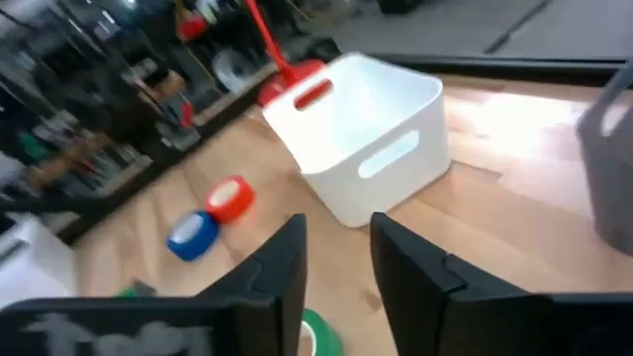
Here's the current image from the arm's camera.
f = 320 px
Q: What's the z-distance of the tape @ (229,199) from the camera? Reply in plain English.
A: The depth at the tape @ (229,199) is 394mm.
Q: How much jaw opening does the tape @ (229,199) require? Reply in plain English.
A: The width of the tape @ (229,199) is 59mm.
